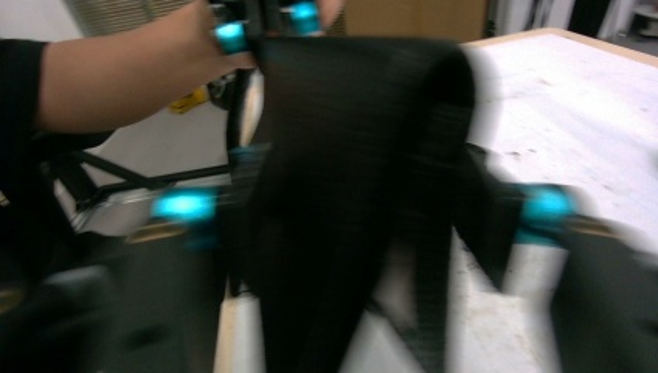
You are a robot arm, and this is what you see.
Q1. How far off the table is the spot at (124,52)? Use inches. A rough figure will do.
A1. Roughly 5 in

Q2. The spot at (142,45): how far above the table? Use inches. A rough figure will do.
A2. Roughly 5 in

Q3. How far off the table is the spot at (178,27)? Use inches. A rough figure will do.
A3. Roughly 6 in

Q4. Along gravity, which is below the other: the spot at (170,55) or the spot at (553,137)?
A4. The spot at (553,137)

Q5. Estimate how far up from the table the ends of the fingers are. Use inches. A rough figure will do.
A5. Roughly 4 in

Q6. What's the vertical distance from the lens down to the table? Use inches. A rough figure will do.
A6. Roughly 7 in

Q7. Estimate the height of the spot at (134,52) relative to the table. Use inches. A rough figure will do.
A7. Roughly 5 in

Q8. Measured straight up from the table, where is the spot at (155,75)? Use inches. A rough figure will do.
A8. Roughly 4 in

